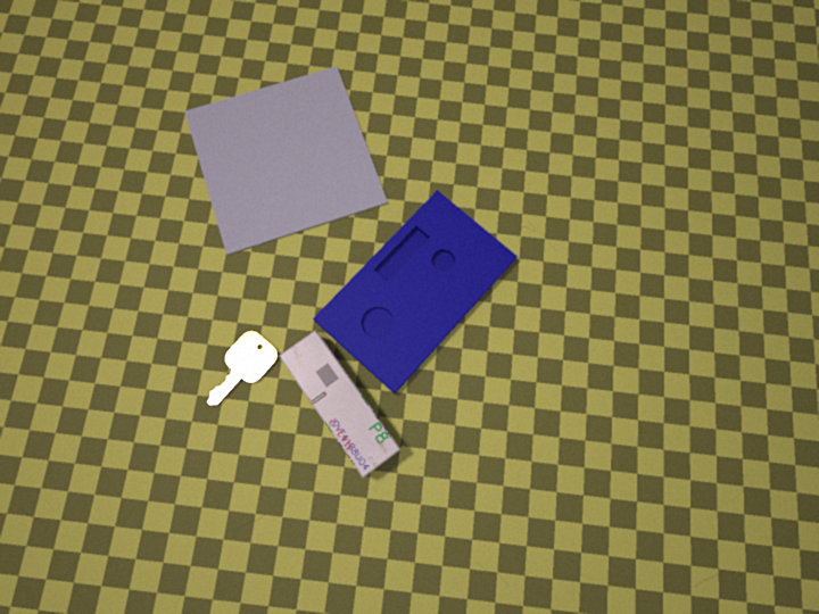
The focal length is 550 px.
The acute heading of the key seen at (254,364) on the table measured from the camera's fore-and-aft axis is 36 deg.
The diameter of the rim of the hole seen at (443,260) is 14 millimeters.
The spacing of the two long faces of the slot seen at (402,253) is 12 millimeters.
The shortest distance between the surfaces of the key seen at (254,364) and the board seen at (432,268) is 28 millimeters.
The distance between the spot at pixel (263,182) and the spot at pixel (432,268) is 124 millimeters.
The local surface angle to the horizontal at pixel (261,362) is 0 deg.
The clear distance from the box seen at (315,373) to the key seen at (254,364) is 6 millimeters.
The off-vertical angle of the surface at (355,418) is 90 deg.
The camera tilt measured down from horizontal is 76 deg.
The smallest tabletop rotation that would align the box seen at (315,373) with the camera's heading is 40 deg.
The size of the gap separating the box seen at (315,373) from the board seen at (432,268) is 4 millimeters.
